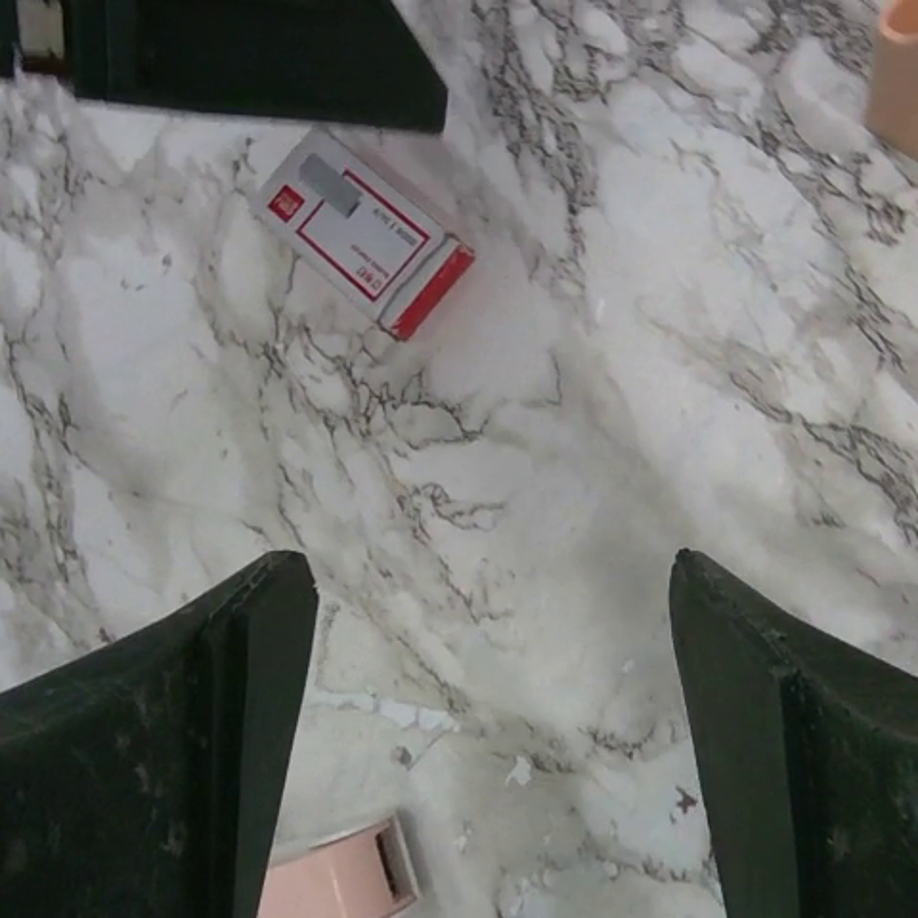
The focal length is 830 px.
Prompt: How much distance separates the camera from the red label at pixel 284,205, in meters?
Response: About 0.274 m.

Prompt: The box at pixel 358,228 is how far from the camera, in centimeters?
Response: Around 26.4 cm.

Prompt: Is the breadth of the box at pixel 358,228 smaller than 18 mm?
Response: No.

